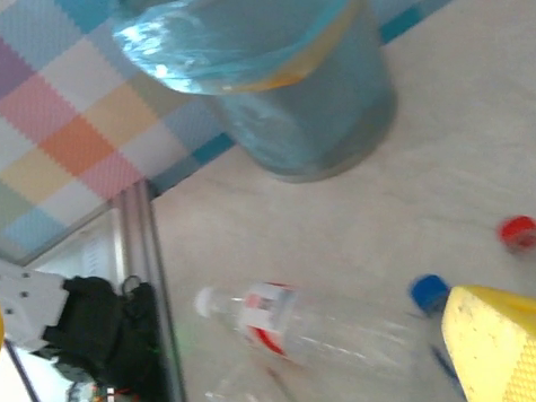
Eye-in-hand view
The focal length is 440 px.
When the blue cap near 429,291 and the round white cap near 203,299 are compared by distance to the fingertips, the closer is the blue cap.
Measured left/right from the fingertips, the red cap near 519,233 sits 0.238 meters to the right.
To be level with the red cap near 519,233, the gripper must still advance 0.213 meters.
